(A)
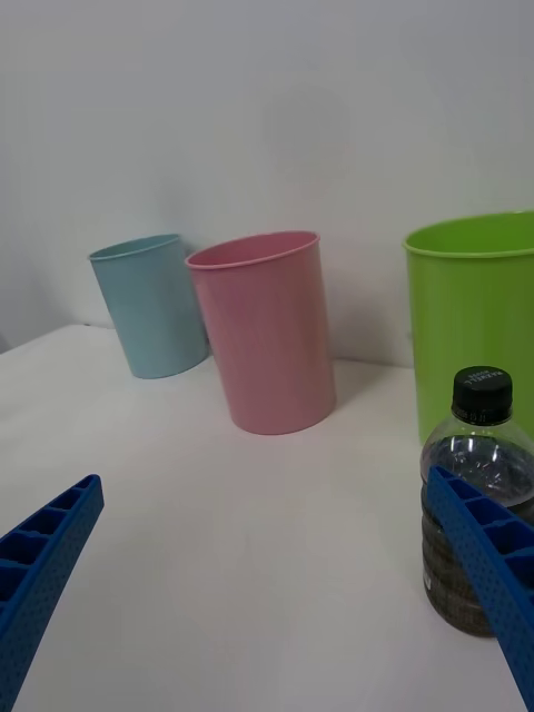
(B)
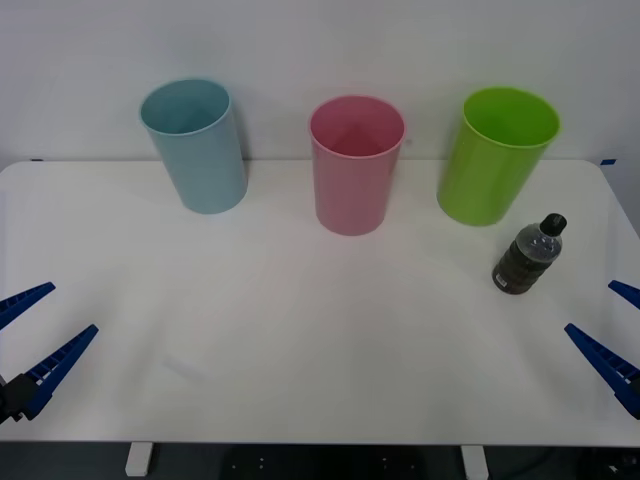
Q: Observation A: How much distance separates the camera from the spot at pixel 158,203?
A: 0.807 meters
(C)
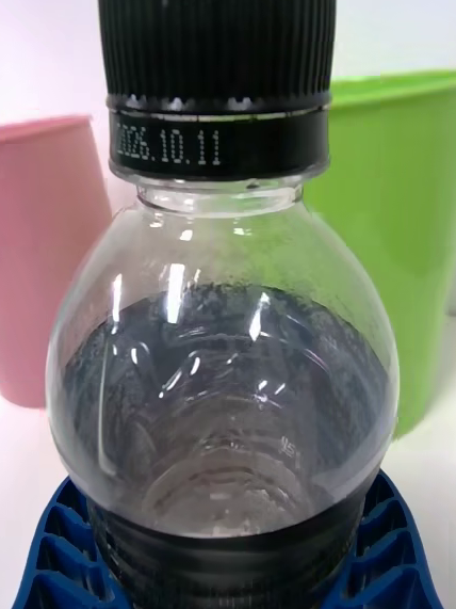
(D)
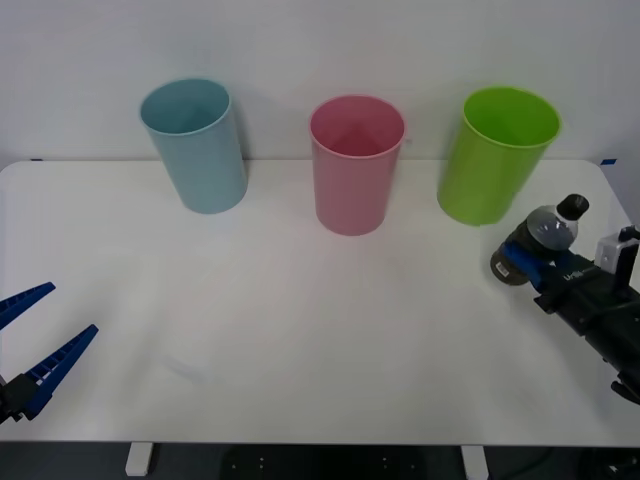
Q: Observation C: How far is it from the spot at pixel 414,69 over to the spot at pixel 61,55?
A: 0.352 meters
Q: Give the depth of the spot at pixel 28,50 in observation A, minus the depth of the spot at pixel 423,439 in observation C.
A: 0.532 meters
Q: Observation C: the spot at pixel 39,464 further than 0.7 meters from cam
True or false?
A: False
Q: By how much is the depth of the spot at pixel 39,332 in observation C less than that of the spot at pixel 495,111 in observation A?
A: 0.118 meters
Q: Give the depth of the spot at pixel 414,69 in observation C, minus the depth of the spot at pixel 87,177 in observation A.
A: -0.553 meters
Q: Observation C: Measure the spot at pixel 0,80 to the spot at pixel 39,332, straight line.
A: 0.338 meters
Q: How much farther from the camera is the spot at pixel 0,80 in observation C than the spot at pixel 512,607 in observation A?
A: 0.397 meters
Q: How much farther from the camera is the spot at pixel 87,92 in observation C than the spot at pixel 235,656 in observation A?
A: 0.145 meters
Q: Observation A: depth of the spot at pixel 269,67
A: 0.578 meters
